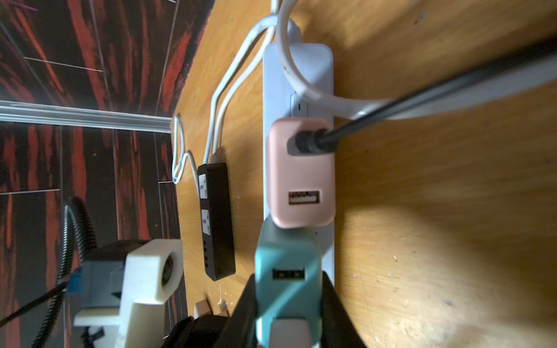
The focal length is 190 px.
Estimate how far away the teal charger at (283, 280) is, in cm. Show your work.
Physical size ≈ 2.5 cm
Edge pixels: (255, 281), (322, 280)
Size in the image = sqrt((322 - 255)^2 + (281 - 280)^2) = 67 px
Distance = focal length * physical size / size in the image = 190 * 2.5 / 67 = 7.1 cm
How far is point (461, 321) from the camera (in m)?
0.090
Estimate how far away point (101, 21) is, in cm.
33.6
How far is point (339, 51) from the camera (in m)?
0.132
